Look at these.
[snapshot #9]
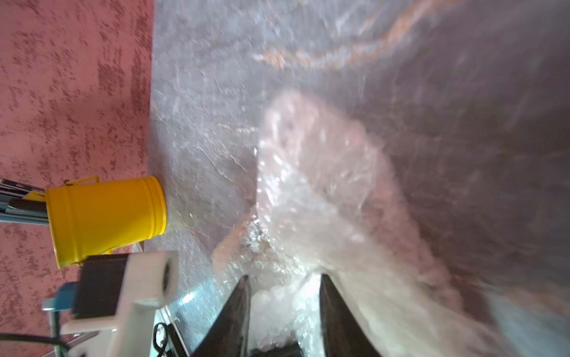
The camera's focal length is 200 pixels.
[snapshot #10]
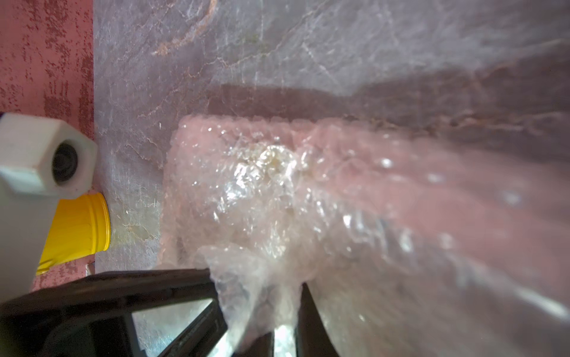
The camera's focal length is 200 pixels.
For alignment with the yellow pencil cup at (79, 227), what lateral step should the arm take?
Left: 29.6 centimetres.

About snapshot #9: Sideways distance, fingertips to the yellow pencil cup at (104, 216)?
Left: 23.3 centimetres.

